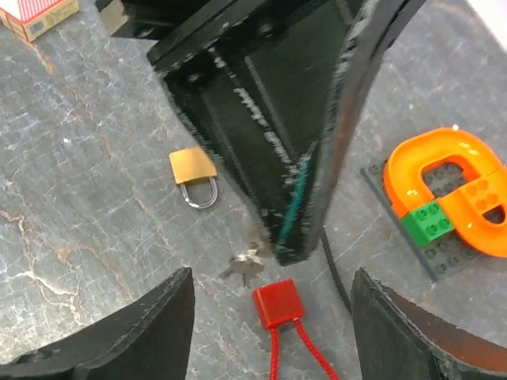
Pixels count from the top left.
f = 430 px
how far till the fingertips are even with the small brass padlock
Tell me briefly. 0.196 m in the pointing direction.
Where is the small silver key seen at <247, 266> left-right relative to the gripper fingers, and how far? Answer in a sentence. That's 0.024 m to the left.
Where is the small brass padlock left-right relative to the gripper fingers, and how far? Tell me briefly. 0.074 m to the left.
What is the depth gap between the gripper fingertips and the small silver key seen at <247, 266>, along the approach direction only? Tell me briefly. 0.116 m in the pointing direction.
